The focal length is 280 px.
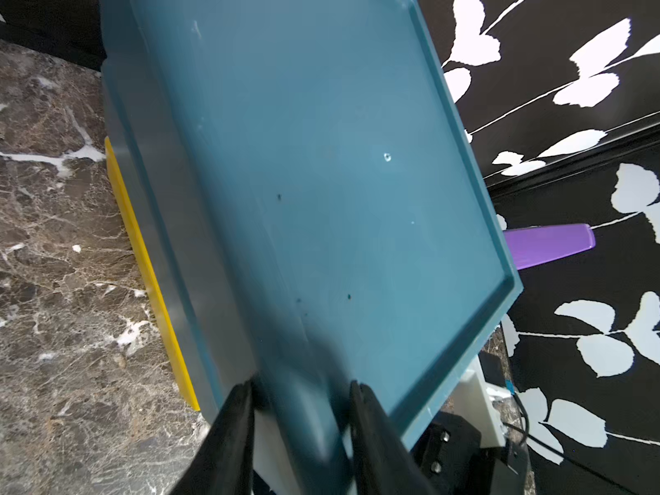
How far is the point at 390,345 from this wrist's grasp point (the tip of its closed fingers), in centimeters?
3.8

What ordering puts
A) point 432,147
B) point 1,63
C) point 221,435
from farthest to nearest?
point 1,63
point 432,147
point 221,435

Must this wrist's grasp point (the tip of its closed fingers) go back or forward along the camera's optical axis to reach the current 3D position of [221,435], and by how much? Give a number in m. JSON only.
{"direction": "back", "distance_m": 0.033}

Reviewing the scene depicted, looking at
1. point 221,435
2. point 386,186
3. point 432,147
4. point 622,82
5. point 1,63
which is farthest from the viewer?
point 622,82

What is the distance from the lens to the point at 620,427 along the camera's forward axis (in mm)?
580

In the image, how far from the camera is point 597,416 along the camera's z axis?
60.3 cm

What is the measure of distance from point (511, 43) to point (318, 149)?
35.7 cm

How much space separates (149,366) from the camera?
240mm

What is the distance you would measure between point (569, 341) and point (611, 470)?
0.219 m

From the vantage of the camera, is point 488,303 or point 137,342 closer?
point 488,303

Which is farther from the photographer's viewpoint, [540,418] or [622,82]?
[540,418]

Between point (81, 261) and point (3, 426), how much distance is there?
4.60 inches

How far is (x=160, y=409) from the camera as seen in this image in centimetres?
23.9

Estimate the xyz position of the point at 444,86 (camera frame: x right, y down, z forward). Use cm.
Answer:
(7.3, -9.9, 18.5)

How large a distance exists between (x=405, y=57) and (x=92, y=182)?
0.278 metres

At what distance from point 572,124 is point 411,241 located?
56.5 centimetres

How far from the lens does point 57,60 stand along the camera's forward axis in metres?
0.238

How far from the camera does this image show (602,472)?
59.5cm

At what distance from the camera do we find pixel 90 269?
0.226 metres

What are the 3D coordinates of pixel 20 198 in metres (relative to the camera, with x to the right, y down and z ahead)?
(-0.254, -0.038, 0.206)

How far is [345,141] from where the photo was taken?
0.405 ft

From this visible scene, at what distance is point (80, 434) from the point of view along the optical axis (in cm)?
20.5

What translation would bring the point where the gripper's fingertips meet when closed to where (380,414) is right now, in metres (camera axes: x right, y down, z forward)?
(0.022, -0.004, -0.015)

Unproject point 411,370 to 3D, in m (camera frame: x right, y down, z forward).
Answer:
(0.033, 0.047, 0.119)

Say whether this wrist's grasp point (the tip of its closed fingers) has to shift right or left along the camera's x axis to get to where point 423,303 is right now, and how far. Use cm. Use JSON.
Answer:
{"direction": "right", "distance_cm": 5.1}

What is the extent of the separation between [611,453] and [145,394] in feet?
2.692

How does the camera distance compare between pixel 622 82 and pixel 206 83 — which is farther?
pixel 622 82
